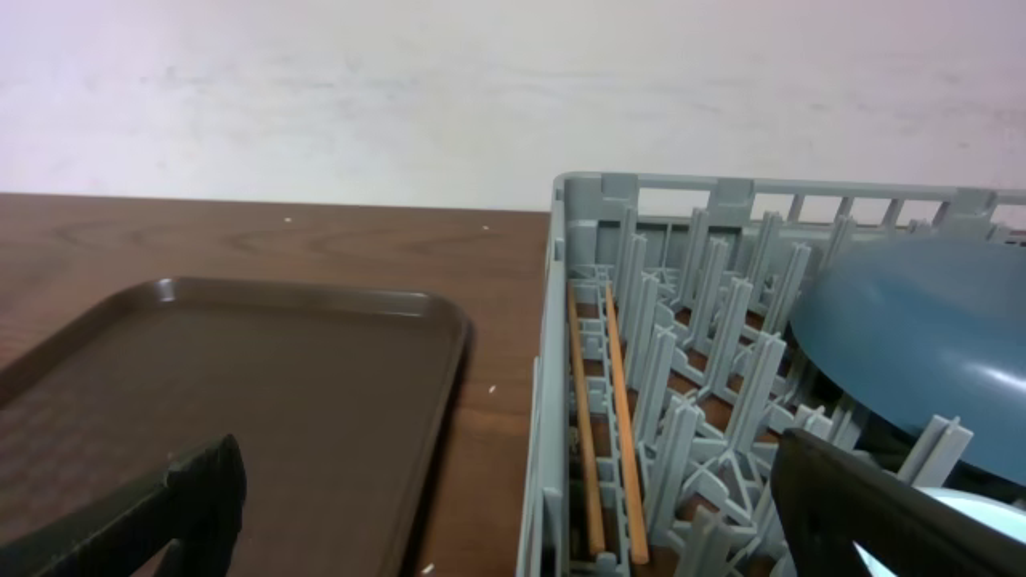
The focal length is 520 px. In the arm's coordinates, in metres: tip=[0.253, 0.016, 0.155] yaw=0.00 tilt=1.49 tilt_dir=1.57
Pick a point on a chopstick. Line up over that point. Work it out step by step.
Chopstick: at (597, 537)
Spot straight below the gripper: below the picture
Offset right in the picture: about 0.038 m
Offset up in the picture: about 0.086 m
Picture right, in the arm's axes = (cos(yaw), sin(yaw)) = (cos(0.00), sin(0.00)) = (1.000, 0.000)
Picture up, in the arm's axes = (-sin(yaw), cos(yaw)) = (0.000, 1.000)
Move = offset right * picture right + offset up * picture up = 0.038 * (1.000, 0.000) + 0.086 * (0.000, 1.000) = (0.038, 0.086) m
Goal = tip + move = (0.253, 0.016) + (0.038, 0.086) = (0.291, 0.102) m
Length of the move = sqrt(0.038^2 + 0.086^2) = 0.094 m
Lined up already (within 0.02 m)? 0.094 >= 0.02, so no
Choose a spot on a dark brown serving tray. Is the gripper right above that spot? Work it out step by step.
Dark brown serving tray: at (305, 367)
Spot straight below the gripper: below the picture
Offset right in the picture: about -0.149 m
Offset up in the picture: about 0.227 m
Picture right, in the arm's axes = (cos(yaw), sin(yaw)) = (cos(0.00), sin(0.00)) = (1.000, 0.000)
Picture up, in the arm's axes = (-sin(yaw), cos(yaw)) = (0.000, 1.000)
Move = offset right * picture right + offset up * picture up = -0.149 * (1.000, 0.000) + 0.227 * (0.000, 1.000) = (-0.149, 0.227) m
Goal = tip + move = (0.253, 0.016) + (-0.149, 0.227) = (0.104, 0.243) m
Length of the move = sqrt((-0.149)^2 + 0.227^2) = 0.272 m
Lined up (within 0.02 m)? 0.272 >= 0.02, so no
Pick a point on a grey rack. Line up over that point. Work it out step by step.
Grey rack: at (682, 250)
Spot straight below the gripper: below the picture
Offset right in the picture: about 0.149 m
Offset up in the picture: about 0.352 m
Picture right, in the arm's axes = (cos(yaw), sin(yaw)) = (cos(0.00), sin(0.00)) = (1.000, 0.000)
Picture up, in the arm's axes = (-sin(yaw), cos(yaw)) = (0.000, 1.000)
Move = offset right * picture right + offset up * picture up = 0.149 * (1.000, 0.000) + 0.352 * (0.000, 1.000) = (0.149, 0.352) m
Goal = tip + move = (0.253, 0.016) + (0.149, 0.352) = (0.402, 0.368) m
Length of the move = sqrt(0.149^2 + 0.352^2) = 0.382 m
Lined up already (within 0.02 m)? 0.382 >= 0.02, so no
